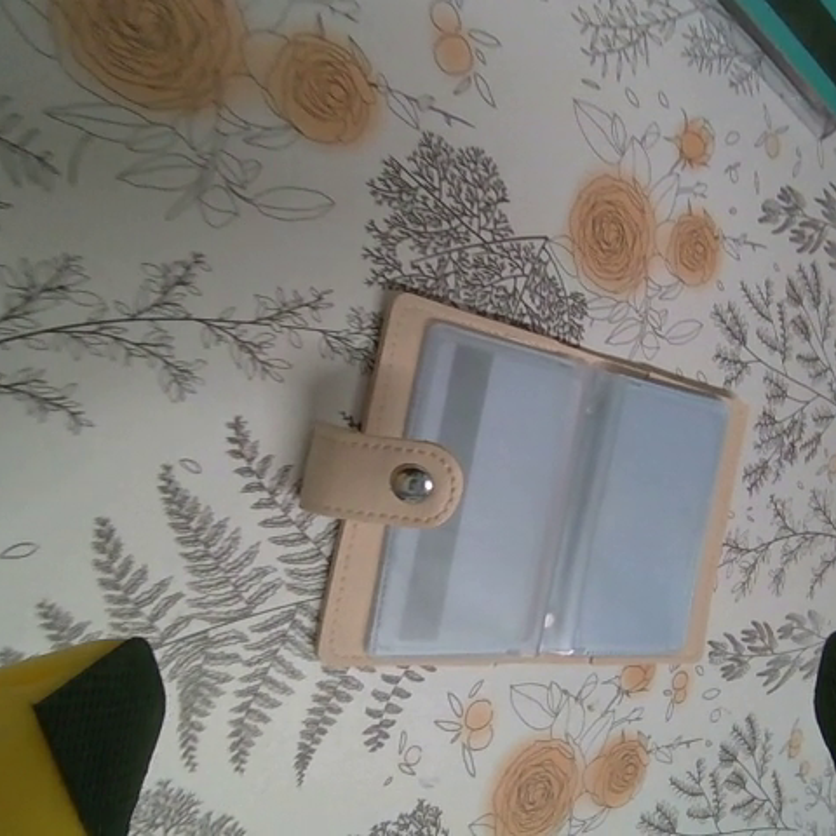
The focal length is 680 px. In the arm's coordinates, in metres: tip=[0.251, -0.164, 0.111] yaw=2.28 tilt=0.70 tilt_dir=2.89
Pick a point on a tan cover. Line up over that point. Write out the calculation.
Tan cover: at (354, 575)
Spot straight below the gripper: (268, 532)
Gap right in the picture ~ 0.022 m
Gap up in the picture ~ -0.015 m
Picture right, in the arm's axes = (cos(yaw), sin(yaw)) = (cos(2.28), sin(2.28)) = (-0.651, 0.759)
Picture up, in the arm's axes = (-sin(yaw), cos(yaw)) = (-0.759, -0.651)
Move = gap right * picture right + gap up * picture up = 0.022 * (-0.651, 0.759) + (-0.015) * (-0.759, -0.651) = (-0.003, 0.026) m
Target = tip + move = (0.251, -0.164) + (-0.003, 0.026) = (0.248, -0.138) m
Length of the move = sqrt((-0.003)**2 + 0.026**2) = 0.026 m
Lined up to begin with (within 0.02 m)? 0.026 >= 0.02, so no
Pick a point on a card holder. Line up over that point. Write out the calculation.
Card holder: at (559, 535)
Spot straight below the gripper: (268, 532)
Gap right in the picture ~ 0.089 m
Gap up in the picture ~ -0.013 m
Picture right, in the arm's axes = (cos(yaw), sin(yaw)) = (cos(2.28), sin(2.28)) = (-0.651, 0.759)
Picture up, in the arm's axes = (-sin(yaw), cos(yaw)) = (-0.759, -0.651)
Move = gap right * picture right + gap up * picture up = 0.089 * (-0.651, 0.759) + (-0.013) * (-0.759, -0.651) = (-0.048, 0.076) m
Target = tip + move = (0.251, -0.164) + (-0.048, 0.076) = (0.203, -0.088) m
Length of the move = sqrt((-0.048)**2 + 0.076**2) = 0.090 m
Lined up to begin with (within 0.02 m)? 0.090 >= 0.02, so no
